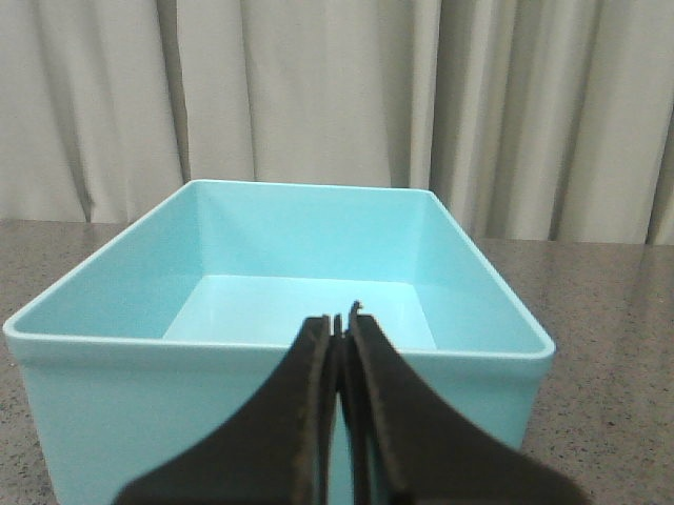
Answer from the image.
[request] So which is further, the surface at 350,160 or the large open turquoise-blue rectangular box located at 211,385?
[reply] surface at 350,160
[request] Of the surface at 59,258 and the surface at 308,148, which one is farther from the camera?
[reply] surface at 308,148
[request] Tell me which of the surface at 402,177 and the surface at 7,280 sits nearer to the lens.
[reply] surface at 7,280
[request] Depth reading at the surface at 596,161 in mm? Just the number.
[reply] 706
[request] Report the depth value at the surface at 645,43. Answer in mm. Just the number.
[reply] 643
